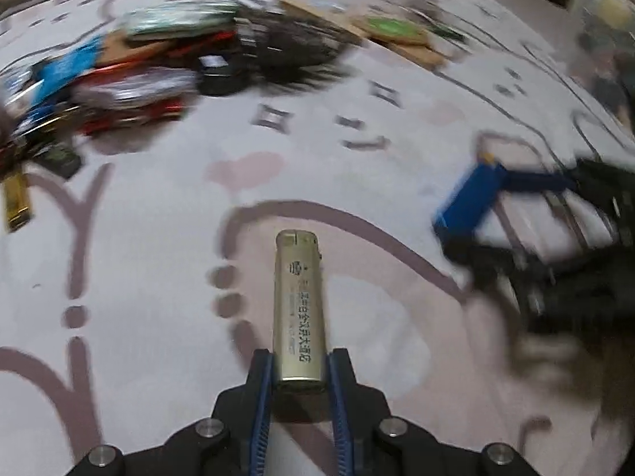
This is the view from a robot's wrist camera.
Question: From this vantage point, how far off is the gold lighter near 299,342? (Unit: centimeters) Use a full sentence.
Answer: The z-distance from the camera to the gold lighter near 299,342 is 12.0 centimetres.

Question: I'm about to grab the gold lighter near 299,342. How wide is it? (Unit: centimeters) Use a full sentence.
Answer: The physical width of the gold lighter near 299,342 comes out to 1.8 centimetres.

